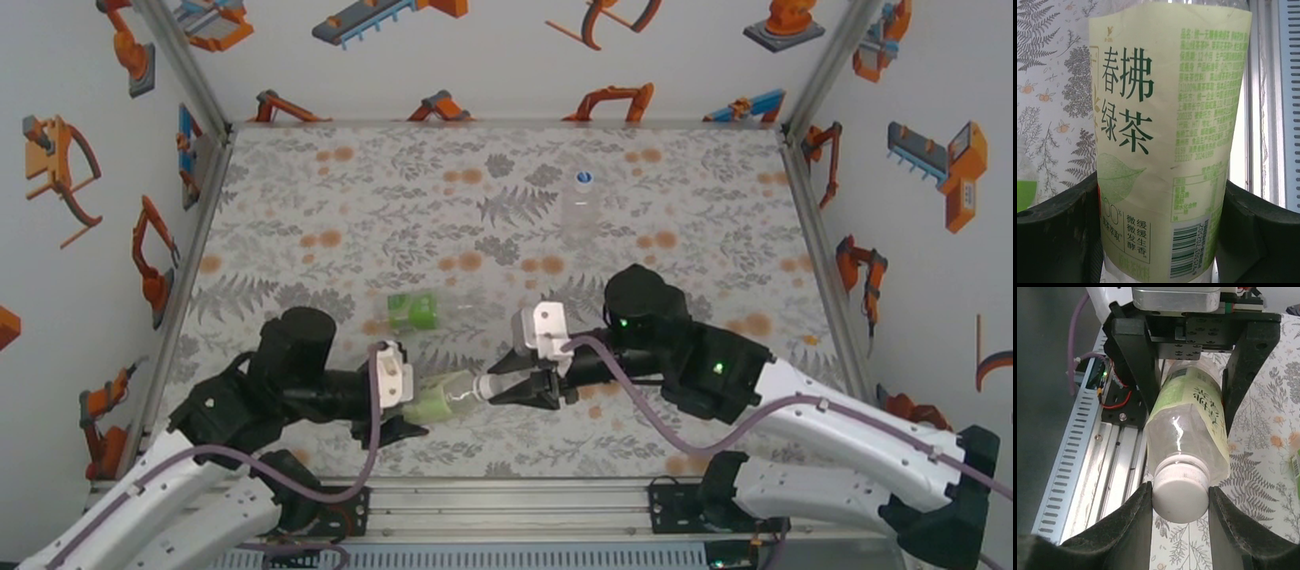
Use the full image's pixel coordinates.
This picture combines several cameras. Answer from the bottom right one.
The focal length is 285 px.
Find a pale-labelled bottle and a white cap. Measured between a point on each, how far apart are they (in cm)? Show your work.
Pale-labelled bottle: at (1191, 417), depth: about 17.3 cm
White cap: at (1180, 488), depth: about 13.5 cm
Gap in the image plane: about 3.9 cm
Depth gap = 17.3 - 13.5 = 3.8 cm
Distance = sqrt(gap in the image plane^2 + depth gap^2) = sqrt(3.9^2 + 3.8^2) = 5.4 cm
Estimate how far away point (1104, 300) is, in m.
0.356
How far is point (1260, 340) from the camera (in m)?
0.180
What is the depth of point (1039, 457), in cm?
42.3
